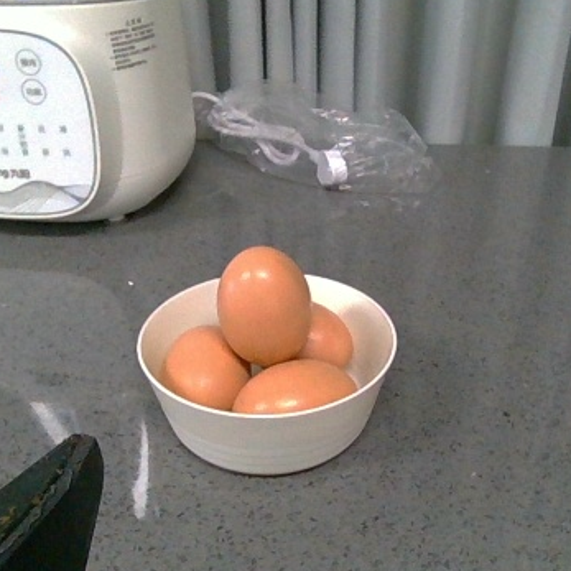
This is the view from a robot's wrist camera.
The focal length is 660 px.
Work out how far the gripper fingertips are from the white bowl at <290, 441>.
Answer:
17.6 centimetres
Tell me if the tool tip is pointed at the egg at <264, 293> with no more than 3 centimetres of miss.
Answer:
no
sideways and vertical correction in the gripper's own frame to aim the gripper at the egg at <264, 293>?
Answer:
2.5 centimetres to the left, 6.9 centimetres down
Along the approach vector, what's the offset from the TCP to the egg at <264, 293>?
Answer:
17.5 centimetres
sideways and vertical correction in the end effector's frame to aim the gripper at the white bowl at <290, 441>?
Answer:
1.3 centimetres to the left, 11.6 centimetres down
